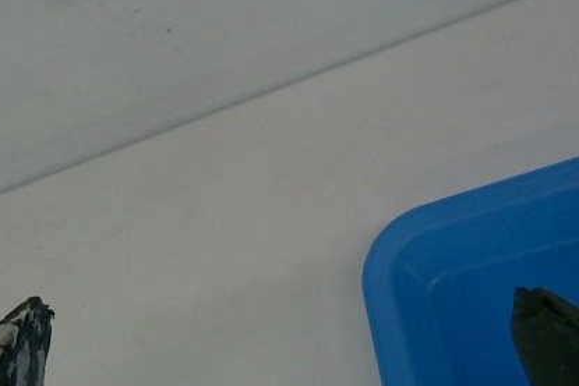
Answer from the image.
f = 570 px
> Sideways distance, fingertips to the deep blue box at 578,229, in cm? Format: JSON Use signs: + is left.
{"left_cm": -13.9}
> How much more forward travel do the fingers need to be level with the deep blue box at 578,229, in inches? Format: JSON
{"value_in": 4.7}
